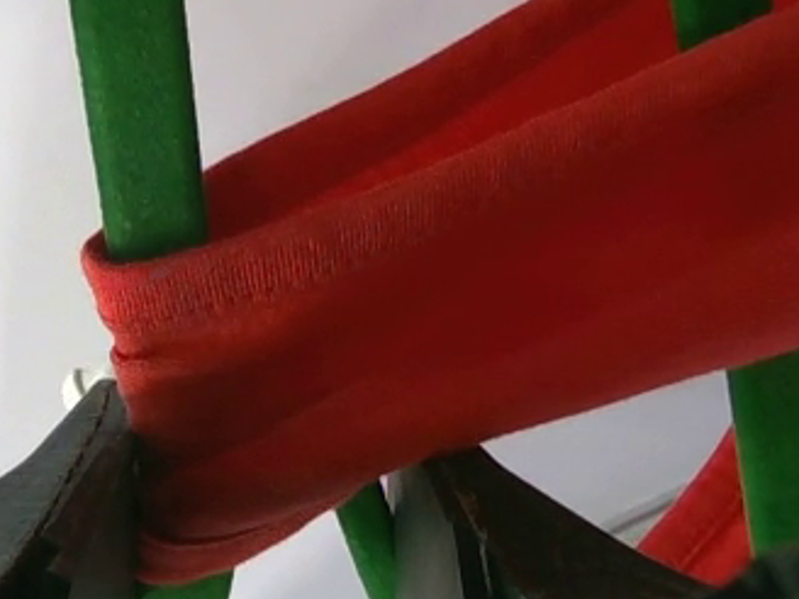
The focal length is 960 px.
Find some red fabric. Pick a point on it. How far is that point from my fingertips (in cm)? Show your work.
Where the fingertips would meet: at (268, 400), depth ~ 14.9 cm
Red fabric: at (571, 215), depth ~ 10.7 cm
Ahead = object depth - fingertip depth = 10.7 - 14.9 = -4.2 cm
Right of the fingertips ~ 3.5 cm
Down from the fingertips ~ -2.6 cm
Total distance = sqrt(ahead**2 + right**2 + down**2) = sqrt((-4.2)**2 + 3.5**2 + (-2.6)**2) = 6.1 cm
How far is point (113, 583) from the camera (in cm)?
10.2
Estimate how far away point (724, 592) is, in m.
0.040
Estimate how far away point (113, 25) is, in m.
0.104
